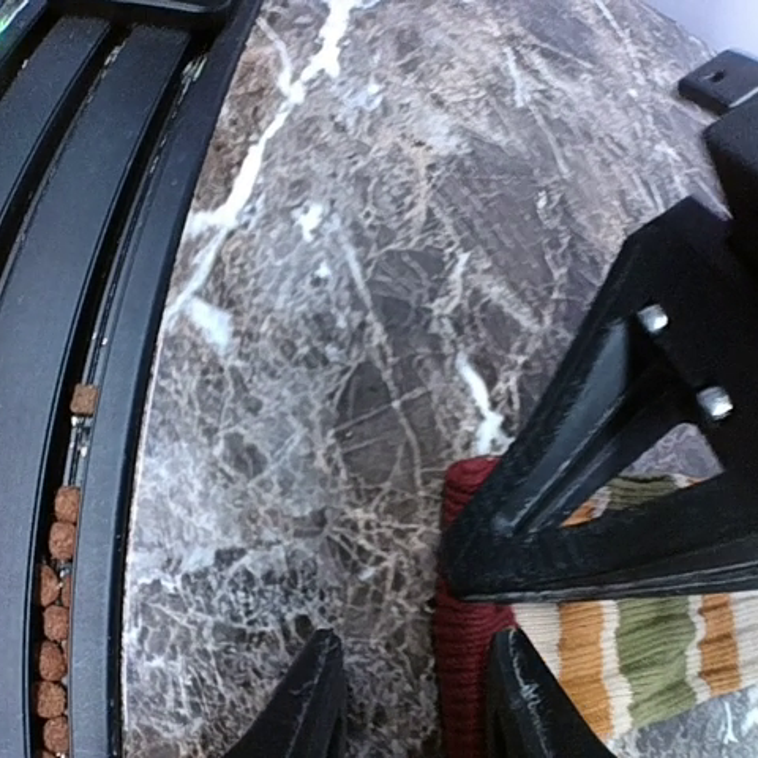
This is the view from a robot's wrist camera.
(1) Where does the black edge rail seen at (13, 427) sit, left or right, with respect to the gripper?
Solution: left
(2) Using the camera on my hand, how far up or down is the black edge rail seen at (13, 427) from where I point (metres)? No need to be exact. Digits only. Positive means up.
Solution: 0.04
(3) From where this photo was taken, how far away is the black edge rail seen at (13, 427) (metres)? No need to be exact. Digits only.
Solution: 0.09
